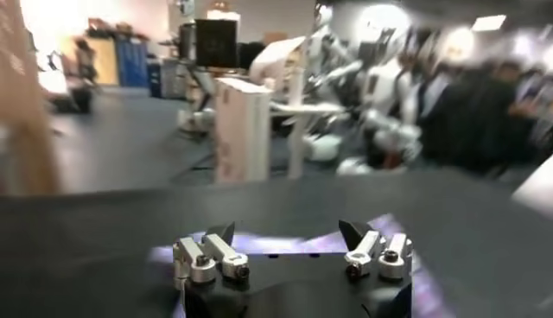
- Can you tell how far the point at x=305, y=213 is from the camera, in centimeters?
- 45.1cm
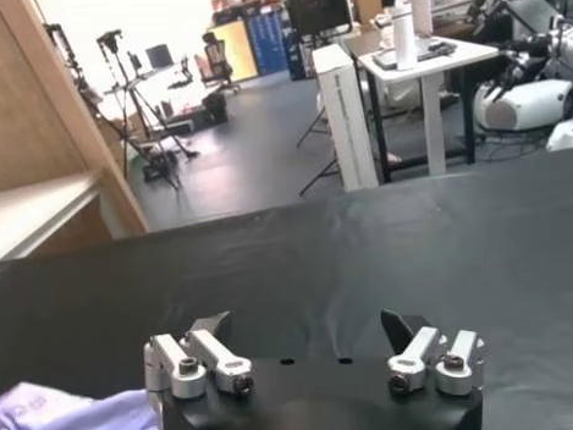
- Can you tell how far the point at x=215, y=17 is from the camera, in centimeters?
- 622.6cm
